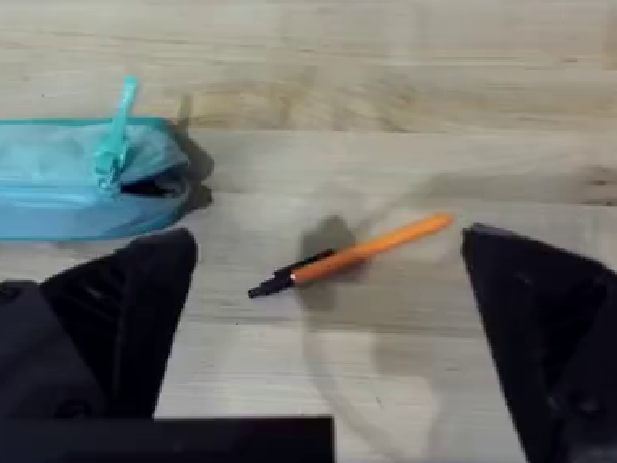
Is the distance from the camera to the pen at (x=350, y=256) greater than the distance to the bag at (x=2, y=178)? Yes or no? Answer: yes
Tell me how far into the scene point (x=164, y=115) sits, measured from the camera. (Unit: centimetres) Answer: 42.4
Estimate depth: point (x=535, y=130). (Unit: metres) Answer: 0.390
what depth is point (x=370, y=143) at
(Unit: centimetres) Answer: 40.4
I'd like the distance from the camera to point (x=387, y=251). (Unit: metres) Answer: 0.402
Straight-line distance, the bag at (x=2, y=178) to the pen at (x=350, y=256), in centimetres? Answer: 21.5
